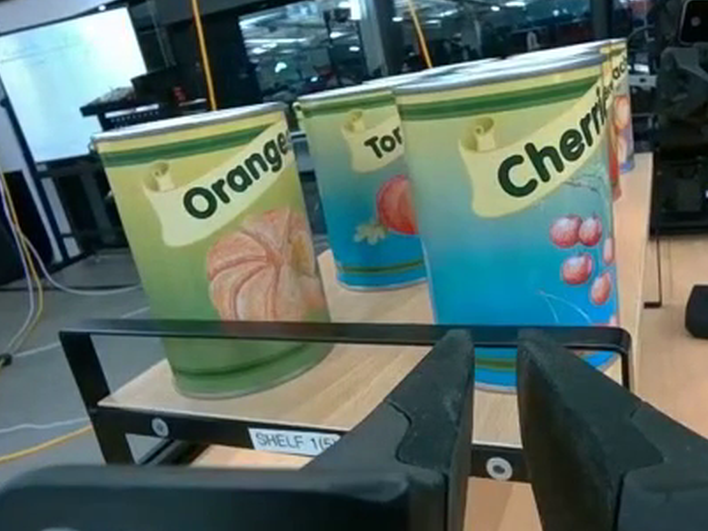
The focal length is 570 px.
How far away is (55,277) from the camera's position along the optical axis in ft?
13.98

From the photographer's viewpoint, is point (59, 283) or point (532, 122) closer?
point (532, 122)

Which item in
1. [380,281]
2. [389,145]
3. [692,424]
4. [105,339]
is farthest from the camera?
[692,424]

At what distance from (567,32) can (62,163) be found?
335.7 centimetres

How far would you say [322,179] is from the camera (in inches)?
11.43

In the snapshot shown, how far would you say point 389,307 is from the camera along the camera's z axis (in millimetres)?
268

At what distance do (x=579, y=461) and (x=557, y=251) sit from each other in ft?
0.34

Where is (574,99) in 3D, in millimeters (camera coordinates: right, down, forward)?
(61, -46, 150)

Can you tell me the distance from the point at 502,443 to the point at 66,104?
4.35 meters

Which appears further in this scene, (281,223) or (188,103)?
(188,103)

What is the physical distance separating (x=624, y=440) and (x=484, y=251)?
109mm

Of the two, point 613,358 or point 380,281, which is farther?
point 380,281

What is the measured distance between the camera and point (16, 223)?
4.23 m

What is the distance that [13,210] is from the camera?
420.8cm

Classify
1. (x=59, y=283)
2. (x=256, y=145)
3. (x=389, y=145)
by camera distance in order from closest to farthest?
(x=256, y=145) < (x=389, y=145) < (x=59, y=283)

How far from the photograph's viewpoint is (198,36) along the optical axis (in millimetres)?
3526

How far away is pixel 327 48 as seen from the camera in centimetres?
357.1

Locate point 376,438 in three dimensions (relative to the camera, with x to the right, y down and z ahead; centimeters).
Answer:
(0.3, 2.0, 6.6)

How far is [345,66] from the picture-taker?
3.58 meters

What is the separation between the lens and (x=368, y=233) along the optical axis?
28.5cm

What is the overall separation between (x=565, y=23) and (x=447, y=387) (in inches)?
141.53

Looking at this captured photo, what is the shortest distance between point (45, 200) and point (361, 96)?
4.50 metres

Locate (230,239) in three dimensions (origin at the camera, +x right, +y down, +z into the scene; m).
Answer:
(-0.041, -0.009, 0.202)
